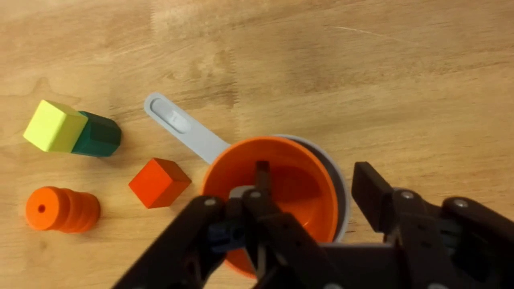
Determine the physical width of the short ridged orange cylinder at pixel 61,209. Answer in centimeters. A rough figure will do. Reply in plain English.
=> A gripper closing on the short ridged orange cylinder at pixel 61,209 needs an opening of about 4 cm.
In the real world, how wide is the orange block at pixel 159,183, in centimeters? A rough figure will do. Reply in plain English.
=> To grasp the orange block at pixel 159,183, the gripper must open about 4 cm.
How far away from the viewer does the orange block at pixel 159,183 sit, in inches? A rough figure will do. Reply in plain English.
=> In camera coordinates, the orange block at pixel 159,183 has a depth of 9 in.
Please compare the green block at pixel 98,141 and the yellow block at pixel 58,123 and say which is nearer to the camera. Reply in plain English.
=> The green block at pixel 98,141 and the yellow block at pixel 58,123 differ in depth, and the closer of them is the yellow block.
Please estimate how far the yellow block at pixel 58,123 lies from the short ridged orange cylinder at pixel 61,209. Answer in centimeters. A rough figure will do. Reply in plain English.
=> Going straight from the yellow block at pixel 58,123 to the short ridged orange cylinder at pixel 61,209 covers 7 cm.
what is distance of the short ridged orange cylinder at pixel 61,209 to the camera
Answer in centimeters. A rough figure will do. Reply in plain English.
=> The depth of the short ridged orange cylinder at pixel 61,209 is 25 cm.
